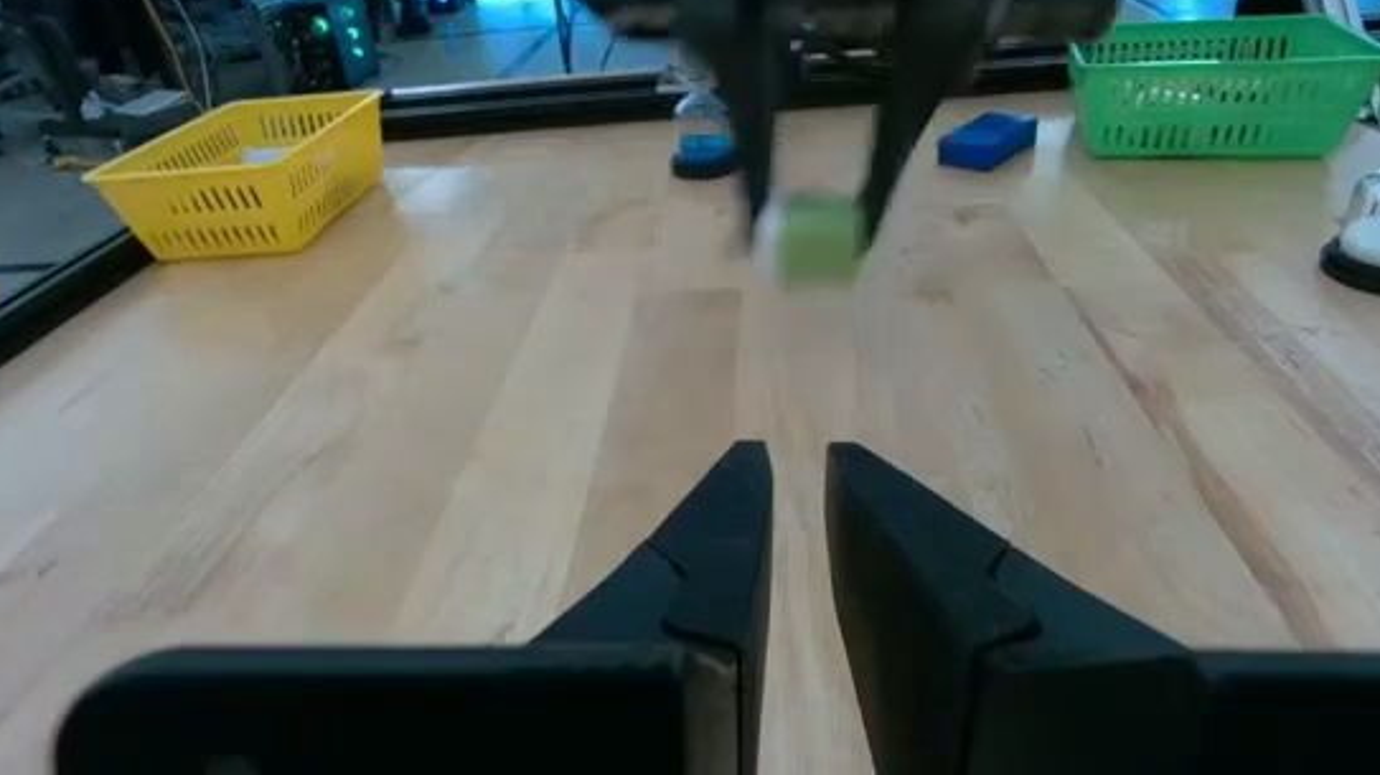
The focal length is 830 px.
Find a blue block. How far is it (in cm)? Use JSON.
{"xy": [982, 143], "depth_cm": 47.2}
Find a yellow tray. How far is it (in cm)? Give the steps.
Location: (232, 189)
Edges: (104, 190), (382, 166)
Size in pixels = √((382 − 104)² + (190 − 166)²) = 279 px
Actual size ≈ 15.6 cm
Distance from the camera = focal length × actual size ÷ size in pixels = 830 × 15.6 ÷ 279 = 46.4 cm
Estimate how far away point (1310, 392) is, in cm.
27.5
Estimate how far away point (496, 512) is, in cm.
26.4
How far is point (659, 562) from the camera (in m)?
0.071
